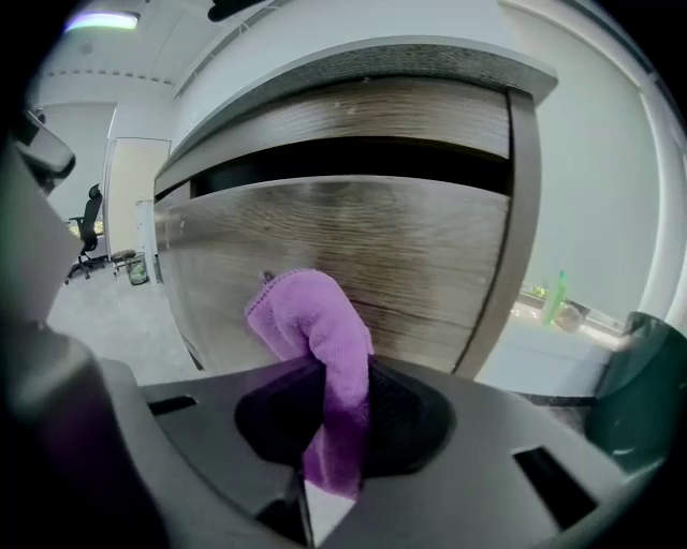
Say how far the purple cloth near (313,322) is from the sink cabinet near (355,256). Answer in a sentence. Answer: The estimated distance from the sink cabinet near (355,256) to the purple cloth near (313,322) is 1.9 in.
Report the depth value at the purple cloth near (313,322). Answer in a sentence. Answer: The camera is separated from the purple cloth near (313,322) by 3.8 in.
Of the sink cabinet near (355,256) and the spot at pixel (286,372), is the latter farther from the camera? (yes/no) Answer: No.
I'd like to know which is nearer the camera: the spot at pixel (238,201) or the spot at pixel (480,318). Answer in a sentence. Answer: Between the spot at pixel (238,201) and the spot at pixel (480,318), the lens is nearest to the spot at pixel (480,318).
